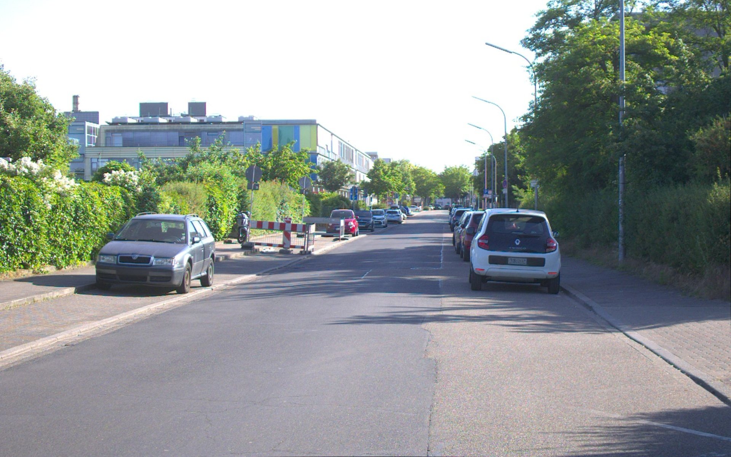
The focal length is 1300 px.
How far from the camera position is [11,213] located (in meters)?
24.8

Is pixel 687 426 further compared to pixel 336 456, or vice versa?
pixel 687 426

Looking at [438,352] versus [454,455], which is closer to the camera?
[454,455]

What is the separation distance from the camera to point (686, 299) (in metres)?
22.0

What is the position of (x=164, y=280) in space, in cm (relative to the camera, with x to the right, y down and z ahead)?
(-367, 104, 2407)

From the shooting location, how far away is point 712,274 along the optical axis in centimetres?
2192

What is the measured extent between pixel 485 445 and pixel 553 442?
0.48 m

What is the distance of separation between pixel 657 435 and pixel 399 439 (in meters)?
1.87

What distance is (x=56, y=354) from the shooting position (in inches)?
543

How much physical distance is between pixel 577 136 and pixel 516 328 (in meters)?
25.6

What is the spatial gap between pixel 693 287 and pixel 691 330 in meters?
6.19

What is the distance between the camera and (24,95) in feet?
108

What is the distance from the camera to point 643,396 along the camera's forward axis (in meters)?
10.9

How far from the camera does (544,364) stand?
1307 centimetres

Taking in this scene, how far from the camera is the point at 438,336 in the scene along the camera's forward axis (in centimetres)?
1566

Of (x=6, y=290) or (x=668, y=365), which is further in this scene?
(x=6, y=290)

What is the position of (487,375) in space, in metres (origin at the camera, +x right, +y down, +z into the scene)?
(1.14, 1.38, 11.96)

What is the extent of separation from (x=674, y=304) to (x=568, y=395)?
11033 mm

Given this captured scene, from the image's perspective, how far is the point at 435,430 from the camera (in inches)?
351

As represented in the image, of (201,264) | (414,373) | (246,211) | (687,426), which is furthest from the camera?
(246,211)

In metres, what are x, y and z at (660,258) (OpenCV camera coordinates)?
(6.22, 0.71, 27.32)

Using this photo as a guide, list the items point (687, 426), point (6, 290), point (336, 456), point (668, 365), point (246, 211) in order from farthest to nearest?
point (246, 211) → point (6, 290) → point (668, 365) → point (687, 426) → point (336, 456)

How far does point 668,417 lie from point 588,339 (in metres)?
6.26
